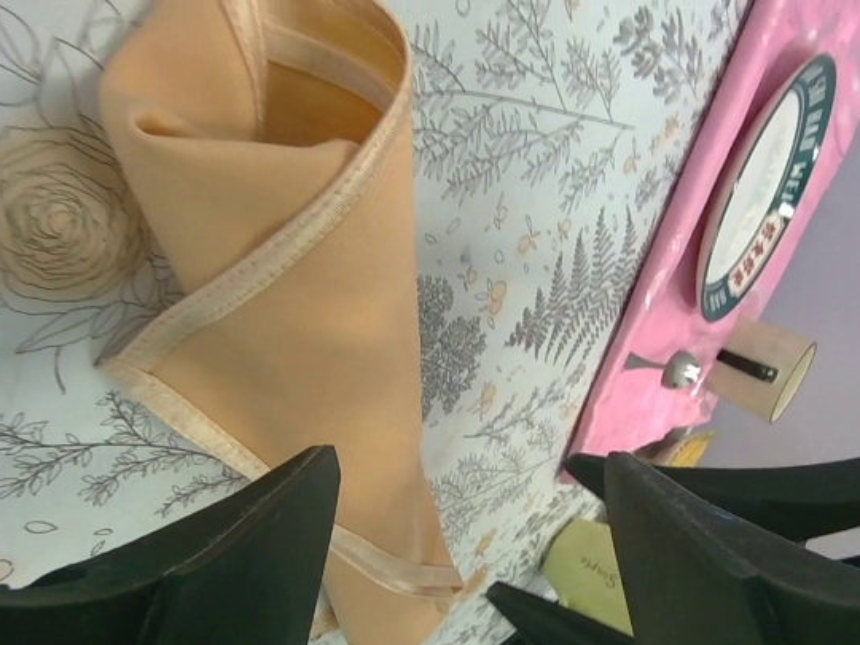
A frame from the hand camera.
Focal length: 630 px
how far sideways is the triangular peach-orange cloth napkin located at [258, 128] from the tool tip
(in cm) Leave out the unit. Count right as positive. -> -4.9
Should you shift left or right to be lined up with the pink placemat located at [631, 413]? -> right
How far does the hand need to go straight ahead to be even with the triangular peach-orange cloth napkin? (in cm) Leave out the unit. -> 5.6
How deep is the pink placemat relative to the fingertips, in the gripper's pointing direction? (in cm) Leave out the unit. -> 23.2
